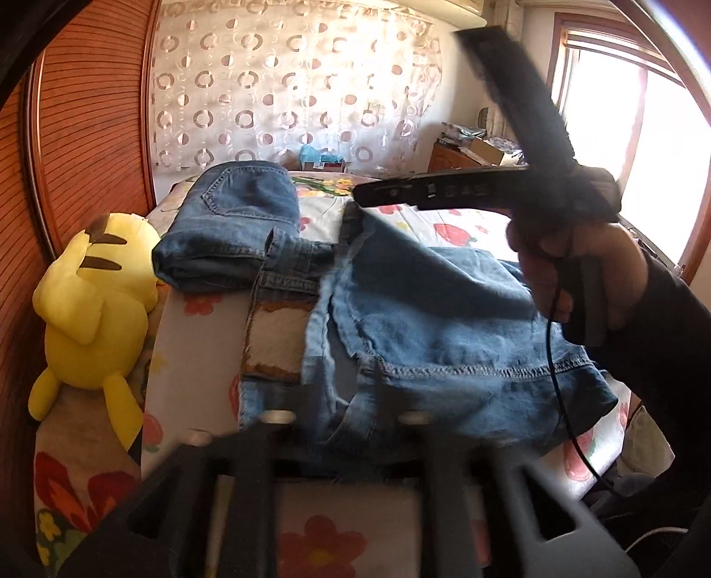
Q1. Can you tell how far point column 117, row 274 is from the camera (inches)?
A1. 14.2in

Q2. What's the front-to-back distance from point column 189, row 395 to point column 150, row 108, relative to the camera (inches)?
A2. 38.9in

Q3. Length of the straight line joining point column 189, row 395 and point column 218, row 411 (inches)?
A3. 1.0in

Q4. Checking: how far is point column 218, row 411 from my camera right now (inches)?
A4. 6.3in

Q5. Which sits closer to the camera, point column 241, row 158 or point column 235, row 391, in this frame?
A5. point column 235, row 391

